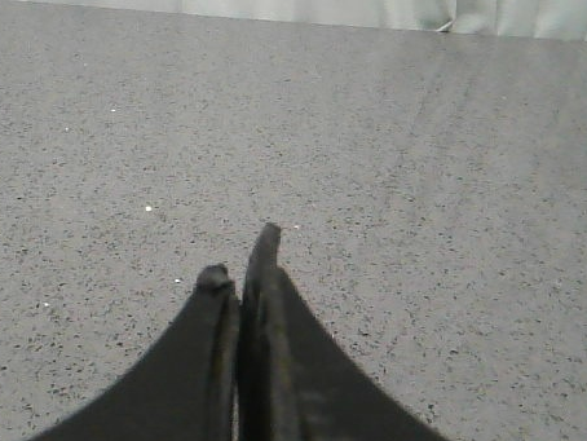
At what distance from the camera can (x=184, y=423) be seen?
0.069m

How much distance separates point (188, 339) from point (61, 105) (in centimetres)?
48.6

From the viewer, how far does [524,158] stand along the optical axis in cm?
54.4

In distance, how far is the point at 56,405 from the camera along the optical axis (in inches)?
11.42

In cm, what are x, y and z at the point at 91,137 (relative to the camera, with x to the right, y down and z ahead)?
(-16.0, -6.5, 48.9)

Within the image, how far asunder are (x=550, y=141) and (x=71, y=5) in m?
0.553

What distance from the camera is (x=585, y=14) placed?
81.8cm

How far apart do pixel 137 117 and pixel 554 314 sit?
34.5 cm

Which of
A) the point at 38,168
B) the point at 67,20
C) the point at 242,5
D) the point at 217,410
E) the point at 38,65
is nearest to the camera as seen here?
the point at 217,410

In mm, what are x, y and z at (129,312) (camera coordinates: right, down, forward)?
(-88, 49, 342)

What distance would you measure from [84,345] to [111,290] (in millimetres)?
42

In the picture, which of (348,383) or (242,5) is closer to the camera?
(348,383)

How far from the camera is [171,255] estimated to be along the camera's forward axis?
385 millimetres

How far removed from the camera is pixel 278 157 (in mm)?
499

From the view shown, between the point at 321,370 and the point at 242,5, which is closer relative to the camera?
the point at 321,370

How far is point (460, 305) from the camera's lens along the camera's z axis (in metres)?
0.381

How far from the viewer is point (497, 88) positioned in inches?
26.24

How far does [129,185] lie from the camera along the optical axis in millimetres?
440

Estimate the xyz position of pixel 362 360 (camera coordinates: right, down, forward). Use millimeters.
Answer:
(35, 71, 337)

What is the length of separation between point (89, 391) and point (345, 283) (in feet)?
0.518

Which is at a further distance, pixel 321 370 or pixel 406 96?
pixel 406 96

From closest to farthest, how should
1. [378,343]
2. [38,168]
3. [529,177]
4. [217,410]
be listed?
[217,410] < [378,343] < [38,168] < [529,177]

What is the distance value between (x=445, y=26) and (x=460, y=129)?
292mm
